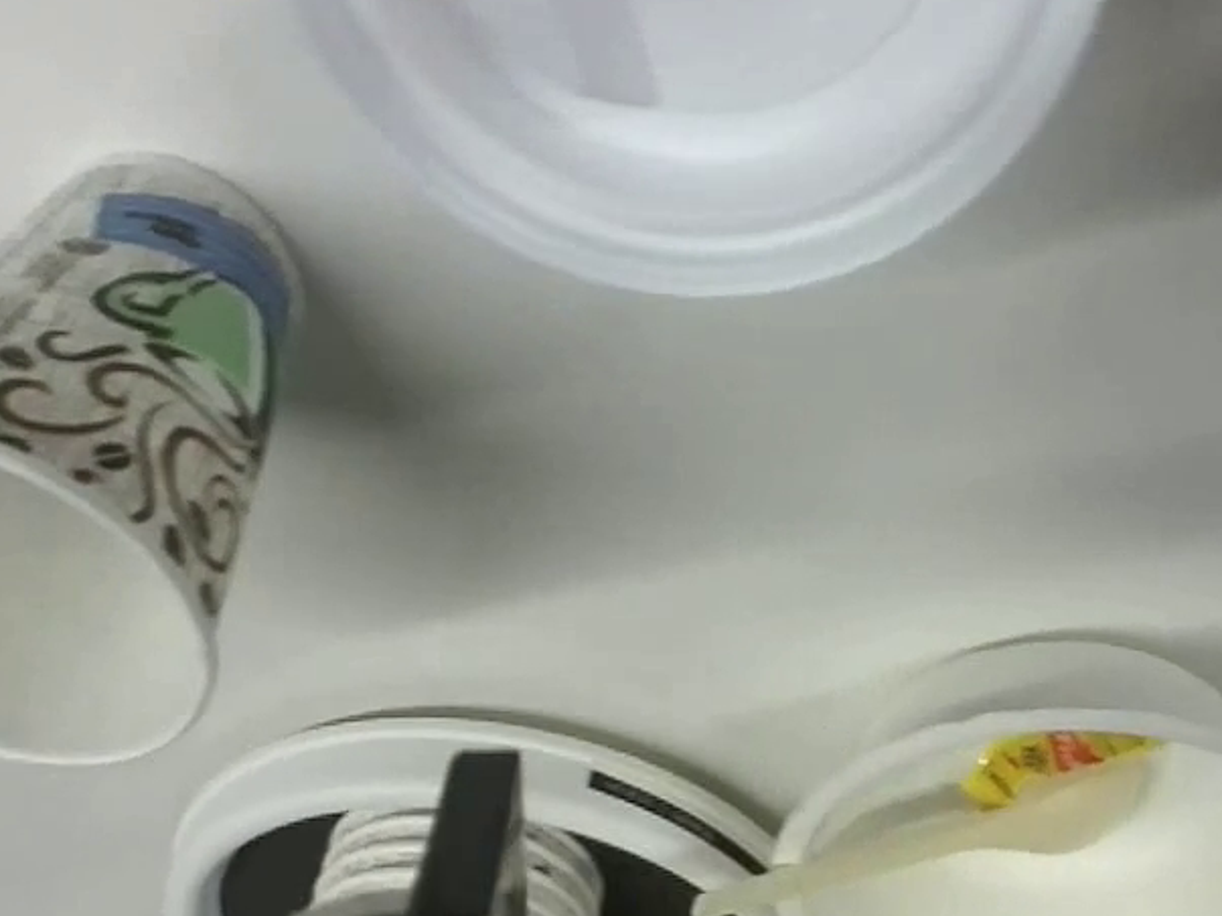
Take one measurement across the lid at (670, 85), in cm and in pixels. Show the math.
Actual size ≈ 8.6 cm
Edge pixels: (339, 85), (1066, 85)
Apparent size = 1066 − 339 = 727 px
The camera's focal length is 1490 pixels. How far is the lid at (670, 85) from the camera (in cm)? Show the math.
Depth = focal length × actual size ÷ apparent size = 1490 × 8.6 ÷ 727 = 17.6 cm
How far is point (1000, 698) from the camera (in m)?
0.368
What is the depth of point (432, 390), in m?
0.369
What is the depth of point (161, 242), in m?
0.305
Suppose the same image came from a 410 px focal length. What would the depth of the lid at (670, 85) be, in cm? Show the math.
Depth = focal length × actual size ÷ apparent size = 410 × 8.6 ÷ 727 = 4.9 cm
